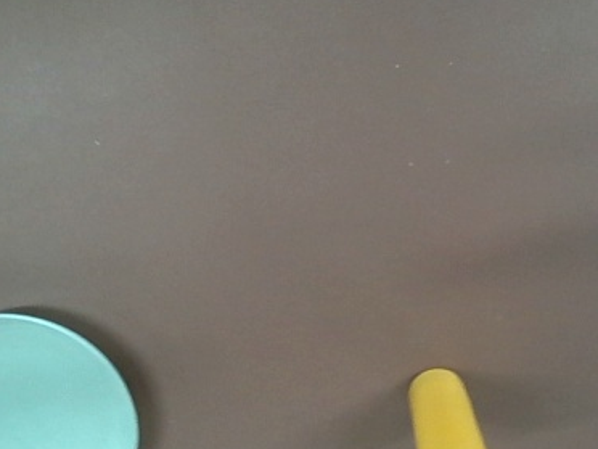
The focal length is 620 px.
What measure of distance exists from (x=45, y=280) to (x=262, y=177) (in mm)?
203

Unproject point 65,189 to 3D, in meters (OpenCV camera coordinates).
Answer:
(-0.185, -0.027, 0.513)

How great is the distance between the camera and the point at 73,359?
531 mm

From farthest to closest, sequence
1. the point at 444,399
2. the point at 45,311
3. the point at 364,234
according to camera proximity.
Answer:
the point at 45,311 → the point at 364,234 → the point at 444,399

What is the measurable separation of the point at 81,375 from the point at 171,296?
0.105 m

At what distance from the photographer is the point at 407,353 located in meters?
0.516

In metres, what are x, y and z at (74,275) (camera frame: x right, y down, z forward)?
(-0.184, 0.043, 0.528)

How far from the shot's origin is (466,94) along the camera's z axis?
18.58 inches

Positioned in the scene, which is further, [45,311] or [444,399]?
[45,311]

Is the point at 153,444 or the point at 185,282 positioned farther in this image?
the point at 153,444

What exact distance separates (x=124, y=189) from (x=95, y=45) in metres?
0.109

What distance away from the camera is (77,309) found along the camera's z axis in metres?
0.534

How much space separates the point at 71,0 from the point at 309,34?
0.178 metres

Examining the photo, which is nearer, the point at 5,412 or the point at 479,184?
the point at 479,184

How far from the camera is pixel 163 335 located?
532mm

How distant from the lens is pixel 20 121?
0.506 m

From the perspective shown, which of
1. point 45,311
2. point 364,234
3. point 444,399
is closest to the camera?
point 444,399

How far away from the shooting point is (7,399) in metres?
0.549

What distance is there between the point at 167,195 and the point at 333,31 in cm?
18.1

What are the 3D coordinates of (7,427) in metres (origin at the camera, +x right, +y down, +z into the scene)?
(-0.256, 0.179, 0.555)

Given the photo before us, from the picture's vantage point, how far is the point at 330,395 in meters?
0.530

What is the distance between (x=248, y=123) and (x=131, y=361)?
22.7cm

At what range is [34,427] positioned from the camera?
553 mm
